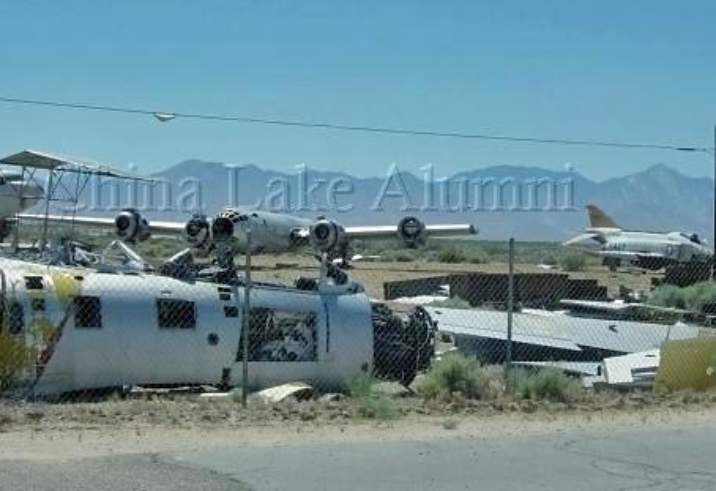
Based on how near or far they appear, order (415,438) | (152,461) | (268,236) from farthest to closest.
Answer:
(268,236), (415,438), (152,461)

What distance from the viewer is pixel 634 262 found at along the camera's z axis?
64517 millimetres

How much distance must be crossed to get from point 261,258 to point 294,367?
1581 inches

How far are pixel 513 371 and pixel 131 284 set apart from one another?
4729 mm

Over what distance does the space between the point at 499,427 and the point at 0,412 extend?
4.74 meters

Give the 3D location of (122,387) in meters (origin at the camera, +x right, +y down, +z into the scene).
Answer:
(-2.73, 1.65, 14.44)

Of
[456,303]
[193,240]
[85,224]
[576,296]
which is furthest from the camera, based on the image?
[85,224]

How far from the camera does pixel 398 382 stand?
54.3 feet

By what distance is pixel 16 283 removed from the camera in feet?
45.9

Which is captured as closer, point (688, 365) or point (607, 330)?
point (688, 365)

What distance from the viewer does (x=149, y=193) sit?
49.7 m

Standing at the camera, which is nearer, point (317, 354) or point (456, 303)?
point (317, 354)

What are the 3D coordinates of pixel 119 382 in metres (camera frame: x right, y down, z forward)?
(-2.76, 1.59, 14.39)

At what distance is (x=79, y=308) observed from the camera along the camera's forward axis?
14207mm

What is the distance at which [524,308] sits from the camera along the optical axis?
25.4 metres

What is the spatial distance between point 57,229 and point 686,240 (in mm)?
33958

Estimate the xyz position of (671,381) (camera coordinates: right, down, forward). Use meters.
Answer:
(3.93, 1.71, 16.00)

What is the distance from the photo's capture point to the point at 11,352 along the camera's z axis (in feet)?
44.9

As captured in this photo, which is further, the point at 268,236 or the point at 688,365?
the point at 268,236

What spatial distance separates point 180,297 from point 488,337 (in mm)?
6379

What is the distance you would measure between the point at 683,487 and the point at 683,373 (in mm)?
7284

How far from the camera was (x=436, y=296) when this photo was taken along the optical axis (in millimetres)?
30265

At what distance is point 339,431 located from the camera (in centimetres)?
1151
